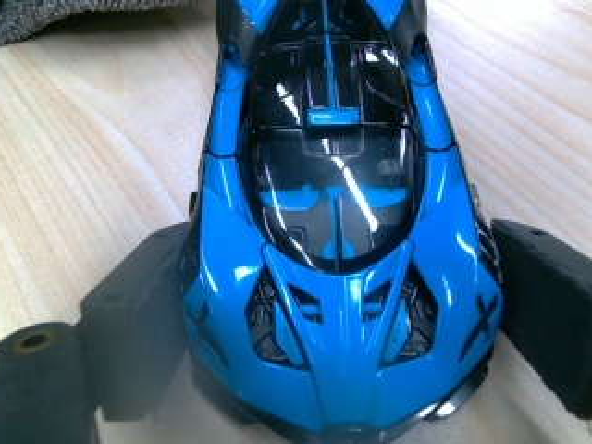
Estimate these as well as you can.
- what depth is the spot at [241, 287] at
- about 71 mm
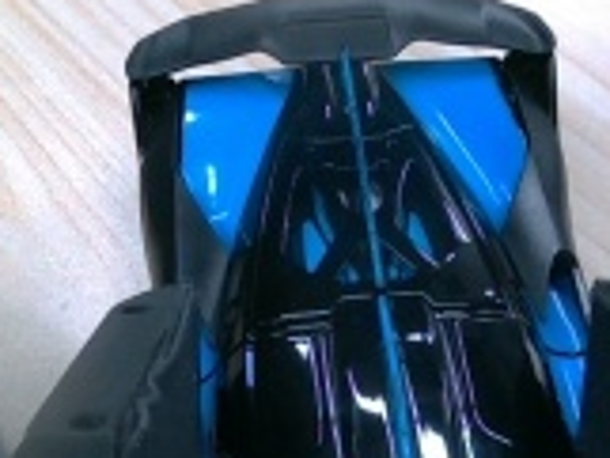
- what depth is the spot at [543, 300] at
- about 96 mm
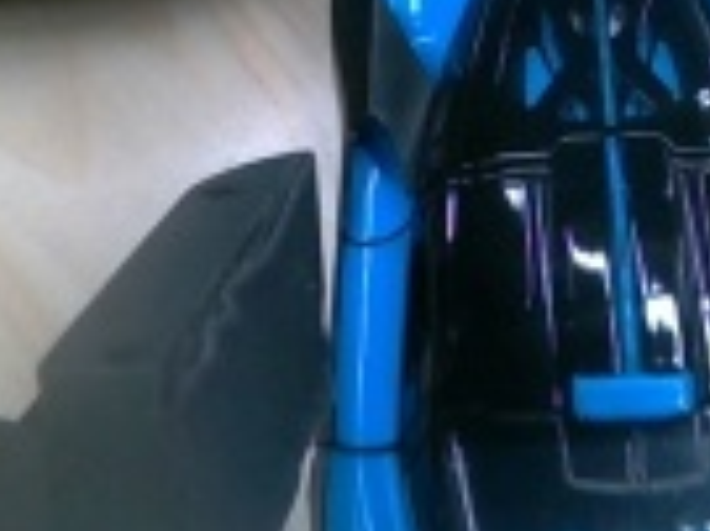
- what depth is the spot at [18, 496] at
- about 66 mm
